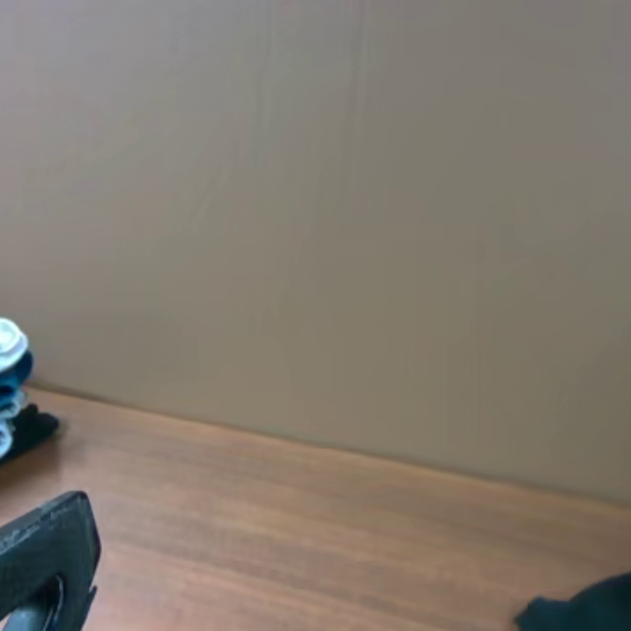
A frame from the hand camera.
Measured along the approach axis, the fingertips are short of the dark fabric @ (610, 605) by 23 centimeters.
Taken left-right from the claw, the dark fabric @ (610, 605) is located 17 centimeters to the right.
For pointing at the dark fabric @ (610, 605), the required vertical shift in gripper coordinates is down.
